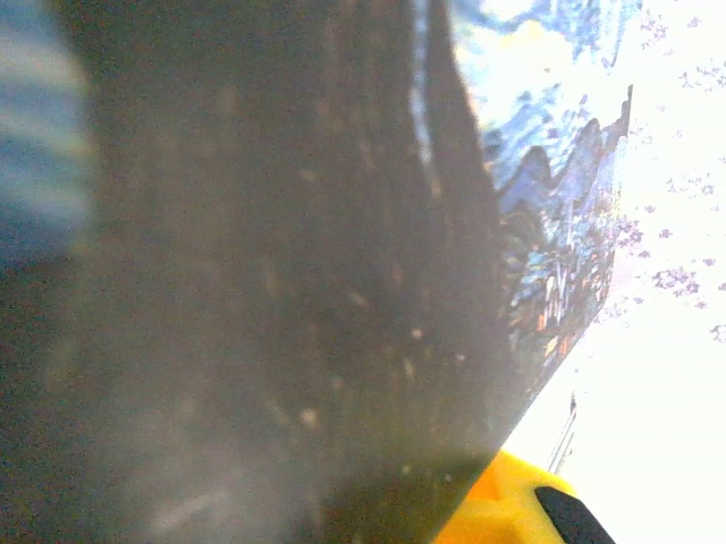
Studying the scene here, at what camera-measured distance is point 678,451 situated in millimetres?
573

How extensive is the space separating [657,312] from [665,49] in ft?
1.017

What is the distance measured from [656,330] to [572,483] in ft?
0.894

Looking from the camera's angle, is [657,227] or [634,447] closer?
[657,227]

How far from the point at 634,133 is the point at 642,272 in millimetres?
172

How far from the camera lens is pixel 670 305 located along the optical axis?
54.6 cm

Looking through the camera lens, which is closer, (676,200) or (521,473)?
(521,473)

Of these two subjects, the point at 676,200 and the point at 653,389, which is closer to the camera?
the point at 676,200

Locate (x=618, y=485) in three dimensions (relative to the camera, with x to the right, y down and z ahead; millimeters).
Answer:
(355, 302, 625)

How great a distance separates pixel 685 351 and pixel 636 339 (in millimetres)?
54

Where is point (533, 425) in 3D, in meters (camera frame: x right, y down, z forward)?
(0.156, 0.144, 0.417)

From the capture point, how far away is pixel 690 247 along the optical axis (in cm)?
52.3

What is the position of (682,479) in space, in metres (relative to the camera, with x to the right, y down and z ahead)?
(0.412, 0.272, 0.577)

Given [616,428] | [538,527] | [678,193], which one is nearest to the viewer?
[538,527]

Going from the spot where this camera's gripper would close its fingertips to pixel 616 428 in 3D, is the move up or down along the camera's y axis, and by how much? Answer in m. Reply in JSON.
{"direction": "down", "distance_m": 0.182}

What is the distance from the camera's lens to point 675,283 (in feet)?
1.767

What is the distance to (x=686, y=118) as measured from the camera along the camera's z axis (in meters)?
0.501

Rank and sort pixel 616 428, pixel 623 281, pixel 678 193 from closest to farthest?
pixel 678 193 < pixel 623 281 < pixel 616 428

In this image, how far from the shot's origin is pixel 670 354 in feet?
1.825

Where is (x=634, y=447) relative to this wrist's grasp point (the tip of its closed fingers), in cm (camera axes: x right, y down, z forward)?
(36.3, 20.4, 50.9)

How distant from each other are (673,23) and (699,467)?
0.540 m

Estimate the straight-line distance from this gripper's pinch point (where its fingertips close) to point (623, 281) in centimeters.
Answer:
58.1

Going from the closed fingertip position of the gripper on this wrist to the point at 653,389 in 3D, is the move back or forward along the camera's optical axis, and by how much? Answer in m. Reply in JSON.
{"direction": "forward", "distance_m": 0.482}

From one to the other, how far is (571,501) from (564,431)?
58.8 centimetres

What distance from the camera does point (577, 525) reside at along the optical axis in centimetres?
5.4

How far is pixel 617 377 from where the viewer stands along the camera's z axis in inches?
23.54

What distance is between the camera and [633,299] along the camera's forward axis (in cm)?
56.9
